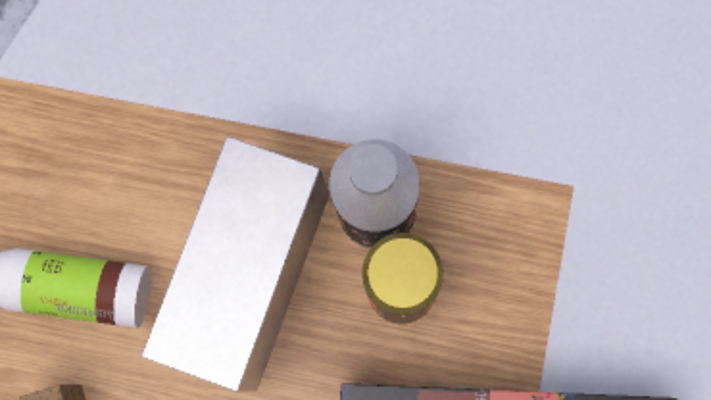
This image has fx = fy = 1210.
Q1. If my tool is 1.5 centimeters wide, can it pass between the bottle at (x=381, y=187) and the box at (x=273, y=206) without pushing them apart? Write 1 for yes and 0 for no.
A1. 0

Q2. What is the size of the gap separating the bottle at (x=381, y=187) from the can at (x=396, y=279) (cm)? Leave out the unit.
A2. 0.6

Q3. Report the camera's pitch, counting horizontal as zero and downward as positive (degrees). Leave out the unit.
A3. 81

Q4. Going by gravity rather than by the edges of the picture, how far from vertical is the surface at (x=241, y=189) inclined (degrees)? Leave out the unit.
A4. 90

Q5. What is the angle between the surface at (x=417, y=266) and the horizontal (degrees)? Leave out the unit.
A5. 0

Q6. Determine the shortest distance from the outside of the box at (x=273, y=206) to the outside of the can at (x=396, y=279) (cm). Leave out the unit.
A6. 5.0

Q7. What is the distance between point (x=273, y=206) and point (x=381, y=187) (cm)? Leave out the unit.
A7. 10.1

